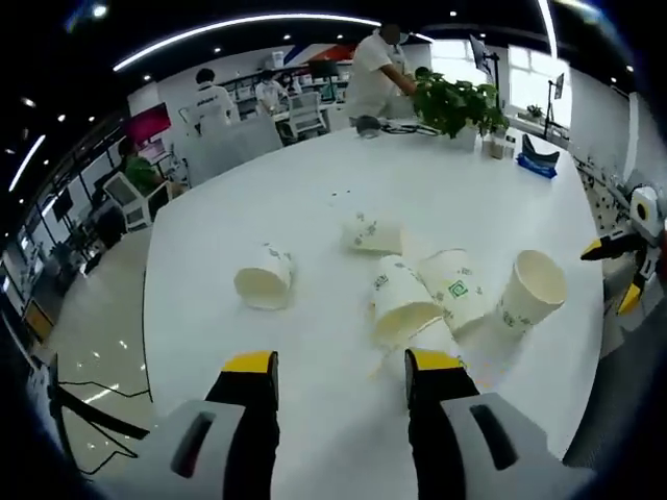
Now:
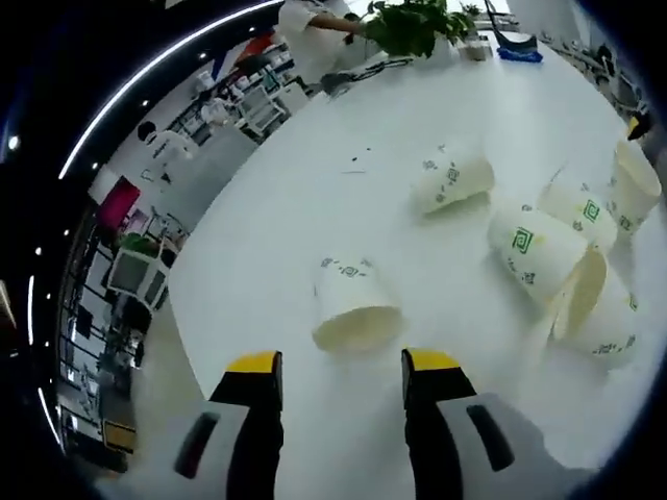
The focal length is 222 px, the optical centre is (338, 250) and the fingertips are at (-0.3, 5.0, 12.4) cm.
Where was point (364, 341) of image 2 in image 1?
[262, 299]
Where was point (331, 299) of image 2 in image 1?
[253, 260]
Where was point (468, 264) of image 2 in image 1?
[352, 291]
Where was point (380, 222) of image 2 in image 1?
[318, 241]
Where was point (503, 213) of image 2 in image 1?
[383, 263]
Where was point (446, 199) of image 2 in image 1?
[362, 244]
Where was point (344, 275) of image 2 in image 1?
[267, 253]
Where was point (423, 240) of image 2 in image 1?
[336, 264]
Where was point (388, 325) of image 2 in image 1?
[280, 297]
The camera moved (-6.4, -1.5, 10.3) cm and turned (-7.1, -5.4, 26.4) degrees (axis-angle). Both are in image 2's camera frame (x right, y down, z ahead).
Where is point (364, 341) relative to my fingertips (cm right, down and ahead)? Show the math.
In image 1: (262, 299)
Lens distortion: too large to triangulate
Depth ≈ 18.5 cm
Right of the camera ≈ 2.3 cm
Down from the camera ≈ 8.1 cm
From the fingertips = (right, down, depth) - fingertips = (2.3, 8.1, 18.5) - (-0.3, 5.0, 12.4) = (2.6, 3.1, 6.1) cm
Is that point where the fingertips would close? no
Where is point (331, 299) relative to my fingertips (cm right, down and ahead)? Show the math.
In image 1: (253, 260)
Lens distortion: too large to triangulate
Depth ≈ 15.6 cm
Right of the camera = (x - centre x) × depth / focal length = (331 - 338) × 15.6 / 222 = -0.5 cm
Down from the camera = (y - centre y) × depth / focal length = (299 - 250) × 15.6 / 222 = 3.4 cm
From the fingertips = (right, down, depth) - fingertips = (-0.5, 3.4, 15.6) - (-0.3, 5.0, 12.4) = (-0.2, -1.6, 3.2) cm
Is that point where the fingertips would close? no
